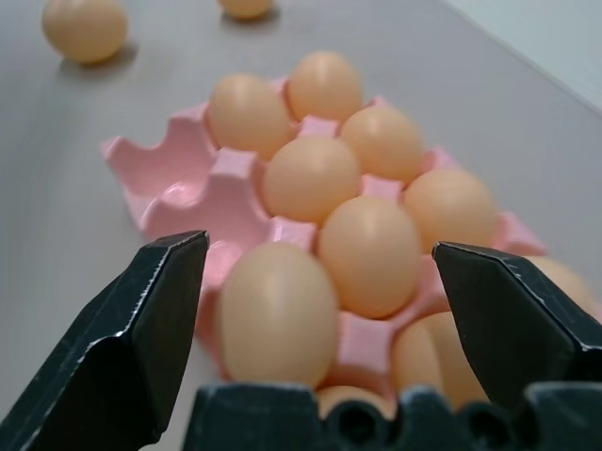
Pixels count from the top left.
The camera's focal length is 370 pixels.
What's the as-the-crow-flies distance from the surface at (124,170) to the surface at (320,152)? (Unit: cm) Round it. 9 centimetres
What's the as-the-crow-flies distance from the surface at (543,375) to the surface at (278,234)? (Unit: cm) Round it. 10 centimetres
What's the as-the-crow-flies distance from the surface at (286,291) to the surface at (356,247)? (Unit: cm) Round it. 3 centimetres
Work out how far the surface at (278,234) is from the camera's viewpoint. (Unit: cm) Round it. 14 centimetres
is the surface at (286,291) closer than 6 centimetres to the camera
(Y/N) N
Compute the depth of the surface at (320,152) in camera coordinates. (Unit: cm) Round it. 15 centimetres
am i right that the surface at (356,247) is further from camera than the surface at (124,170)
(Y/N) N
